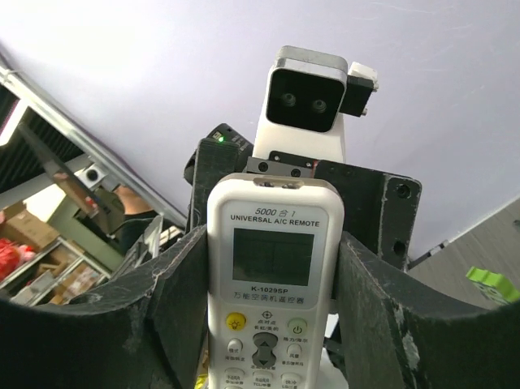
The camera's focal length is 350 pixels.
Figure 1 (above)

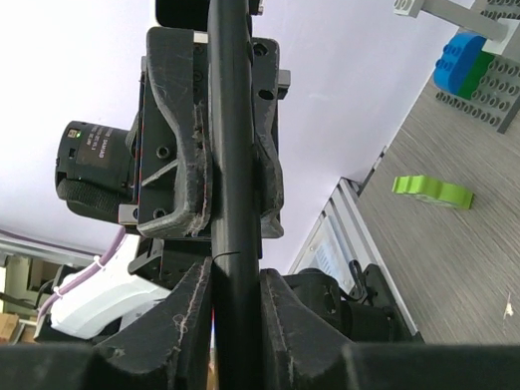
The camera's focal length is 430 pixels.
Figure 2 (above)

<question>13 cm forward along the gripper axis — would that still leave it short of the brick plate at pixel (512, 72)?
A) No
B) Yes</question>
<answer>B</answer>
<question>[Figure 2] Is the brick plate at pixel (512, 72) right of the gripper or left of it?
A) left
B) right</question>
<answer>B</answer>
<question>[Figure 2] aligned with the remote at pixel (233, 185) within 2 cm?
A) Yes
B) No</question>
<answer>B</answer>
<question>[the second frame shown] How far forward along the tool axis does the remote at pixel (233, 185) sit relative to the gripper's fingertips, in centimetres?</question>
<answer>1.2 cm.</answer>
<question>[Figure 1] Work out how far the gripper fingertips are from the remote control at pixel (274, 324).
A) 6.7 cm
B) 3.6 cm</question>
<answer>B</answer>
